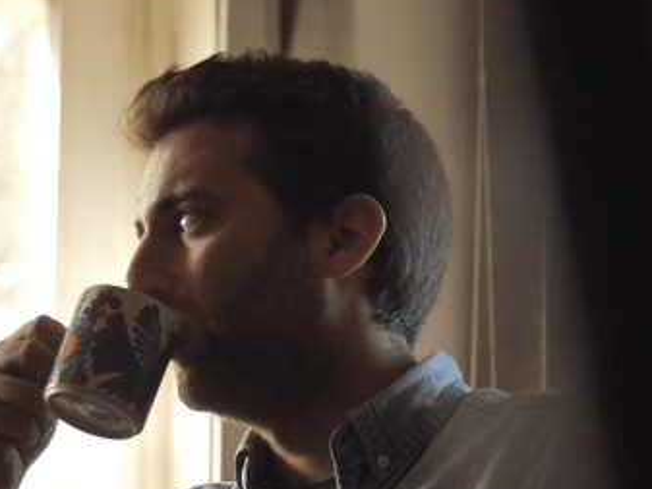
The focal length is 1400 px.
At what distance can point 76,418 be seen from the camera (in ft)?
3.90

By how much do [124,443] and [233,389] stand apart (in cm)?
64

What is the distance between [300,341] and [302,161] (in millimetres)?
187

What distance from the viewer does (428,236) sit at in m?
1.50

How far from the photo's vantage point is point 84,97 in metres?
1.98

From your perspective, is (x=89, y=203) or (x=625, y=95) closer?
(x=625, y=95)

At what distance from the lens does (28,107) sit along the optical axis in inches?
78.3

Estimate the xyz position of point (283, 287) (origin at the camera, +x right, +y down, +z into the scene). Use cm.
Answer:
(-4, 4, 136)

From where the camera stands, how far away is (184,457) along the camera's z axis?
188 centimetres

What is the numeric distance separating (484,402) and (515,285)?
0.42 meters

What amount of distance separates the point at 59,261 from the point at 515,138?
0.65 m

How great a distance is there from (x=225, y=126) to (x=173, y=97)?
82 millimetres

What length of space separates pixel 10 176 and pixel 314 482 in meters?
0.82

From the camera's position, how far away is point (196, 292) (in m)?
1.33

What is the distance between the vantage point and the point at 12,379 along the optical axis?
1.29 meters

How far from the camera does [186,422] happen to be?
1.88m

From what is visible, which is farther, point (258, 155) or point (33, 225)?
point (33, 225)

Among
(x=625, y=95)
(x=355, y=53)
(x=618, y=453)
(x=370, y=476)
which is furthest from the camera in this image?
(x=355, y=53)

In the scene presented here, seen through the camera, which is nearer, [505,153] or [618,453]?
[618,453]

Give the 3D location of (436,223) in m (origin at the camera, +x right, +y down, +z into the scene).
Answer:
(0.12, -0.02, 1.52)

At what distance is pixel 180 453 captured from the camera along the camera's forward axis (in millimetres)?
1891

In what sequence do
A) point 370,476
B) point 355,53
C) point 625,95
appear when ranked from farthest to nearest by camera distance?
point 355,53
point 625,95
point 370,476

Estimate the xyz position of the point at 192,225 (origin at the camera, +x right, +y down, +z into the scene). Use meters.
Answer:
(-0.13, -0.02, 1.36)
